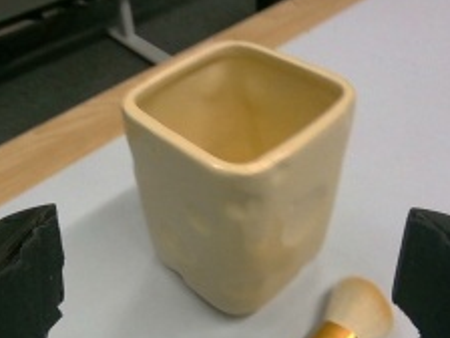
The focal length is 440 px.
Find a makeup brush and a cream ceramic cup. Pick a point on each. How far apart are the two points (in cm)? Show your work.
Makeup brush: at (358, 312), depth: about 21.4 cm
Cream ceramic cup: at (238, 119), depth: about 24.7 cm
Gap in the image plane: about 11.6 cm
Depth gap = 24.7 - 21.4 = 3.3 cm
Distance = sqrt(gap in the image plane^2 + depth gap^2) = sqrt(11.6^2 + 3.3^2) = 12.1 cm
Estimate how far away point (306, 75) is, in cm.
20.2
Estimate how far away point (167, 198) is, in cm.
20.2
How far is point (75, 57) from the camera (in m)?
1.77
